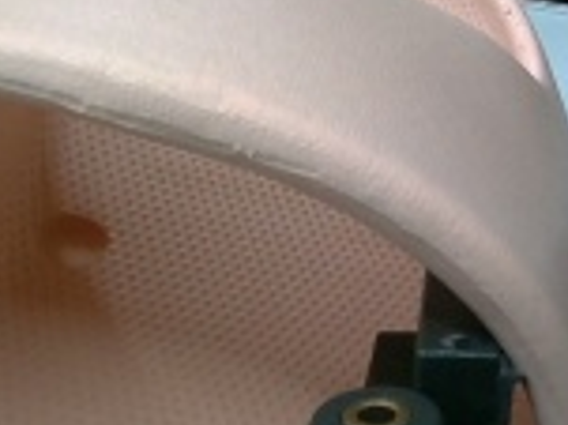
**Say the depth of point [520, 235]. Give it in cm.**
7.8 cm

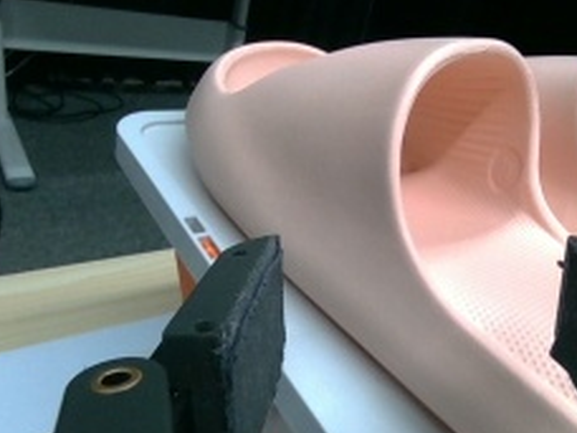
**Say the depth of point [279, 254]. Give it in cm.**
10.0 cm

